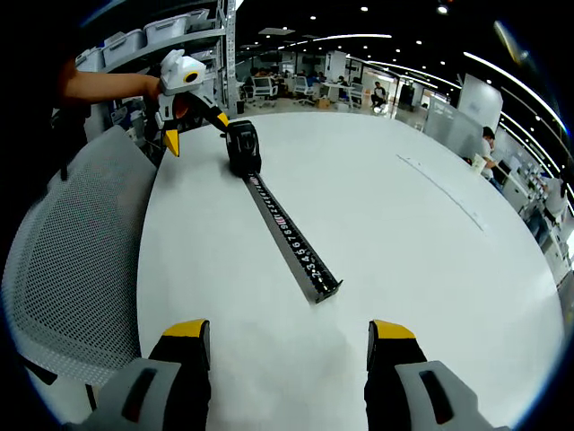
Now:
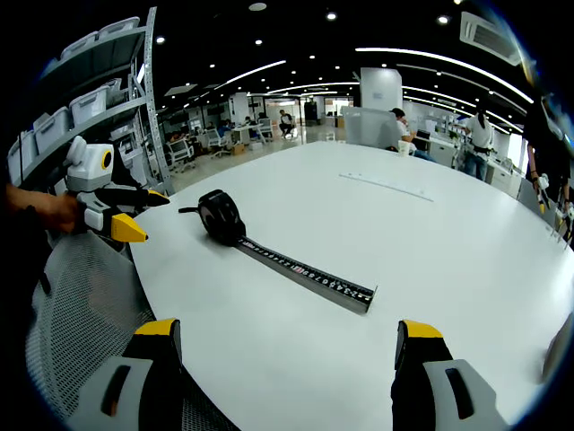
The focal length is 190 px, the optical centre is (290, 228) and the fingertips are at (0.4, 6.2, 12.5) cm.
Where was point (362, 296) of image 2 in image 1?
[322, 282]
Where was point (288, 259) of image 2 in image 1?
[279, 206]
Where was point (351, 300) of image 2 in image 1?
[307, 280]
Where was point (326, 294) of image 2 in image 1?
[289, 260]
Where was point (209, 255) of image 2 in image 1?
[218, 179]
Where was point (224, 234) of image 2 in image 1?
[238, 164]
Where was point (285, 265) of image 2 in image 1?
[272, 211]
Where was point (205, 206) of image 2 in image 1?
[229, 131]
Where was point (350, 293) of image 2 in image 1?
[312, 270]
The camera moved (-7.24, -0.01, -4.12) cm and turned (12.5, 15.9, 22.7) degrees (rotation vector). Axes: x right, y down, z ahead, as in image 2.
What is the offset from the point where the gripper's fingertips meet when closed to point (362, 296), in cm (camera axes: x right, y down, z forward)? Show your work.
Same point in image 1: (322, 282)
Lens distortion: too large to triangulate
Depth ≈ 19.4 cm
Right of the camera ≈ 8.1 cm
Down from the camera ≈ 7.6 cm
From the fingertips = (right, down, depth) - fingertips = (8.1, 7.6, 19.4) - (0.4, 6.2, 12.5) = (7.7, 1.4, 6.9) cm
Would the fingertips close on that exact spot? no
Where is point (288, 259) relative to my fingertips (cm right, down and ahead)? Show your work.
Same point in image 1: (279, 206)
Lens distortion: small
Without the rotation = (279, 206) rotated by (-12.5, -15.9, -22.7) degrees = (225, 264)
Shift in x = 225 - 288 = -63 px
Pixels from centre = 225 - 290 = -65 px
Depth = (focal length × move right - pixels from centre × move ahead) / shift = (190 × (-7.24) - (-65) × (-4.12)) / (-63) = (-1375.6 - 267.8) / (-63) = -1643.4 / (-63) = 26.1 cm
Right of the camera = (x - centre x) × depth / focal length = (288 - 290) × 26.1 / 190 = -0.3 cm
Down from the camera = (y - centre y) × depth / focal length = (259 - 228) × 26.1 / 190 = 4.3 cm
From the fingertips = (right, down, depth) - fingertips = (-0.3, 4.3, 26.1) - (0.4, 6.2, 12.5) = (-0.7, -1.9, 13.6) cm
Would the fingertips close on that exact spot? no
